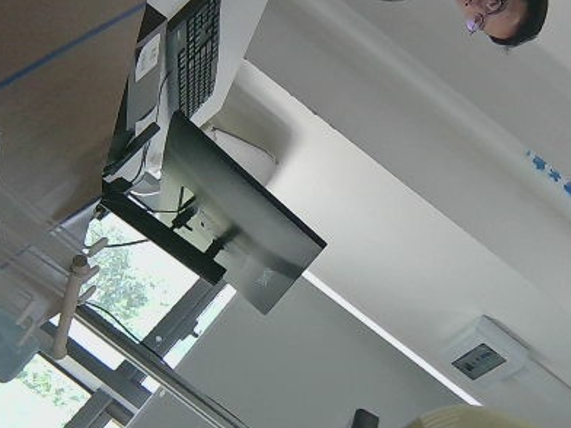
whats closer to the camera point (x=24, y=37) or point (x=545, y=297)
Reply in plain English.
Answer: Looks like point (x=24, y=37).
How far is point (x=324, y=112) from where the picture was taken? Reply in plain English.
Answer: It's about 2.45 m away.
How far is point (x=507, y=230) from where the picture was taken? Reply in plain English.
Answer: 2.44 m from the camera.
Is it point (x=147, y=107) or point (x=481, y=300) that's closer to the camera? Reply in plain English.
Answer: Point (x=147, y=107) is in front.
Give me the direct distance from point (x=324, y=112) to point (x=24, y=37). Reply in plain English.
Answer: roughly 1.85 m
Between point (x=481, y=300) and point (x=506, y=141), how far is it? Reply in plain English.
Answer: My estimate is 0.61 m.
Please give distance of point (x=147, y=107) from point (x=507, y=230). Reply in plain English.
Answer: They're about 1.67 m apart.
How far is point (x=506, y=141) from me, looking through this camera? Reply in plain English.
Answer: Approximately 2.49 m.
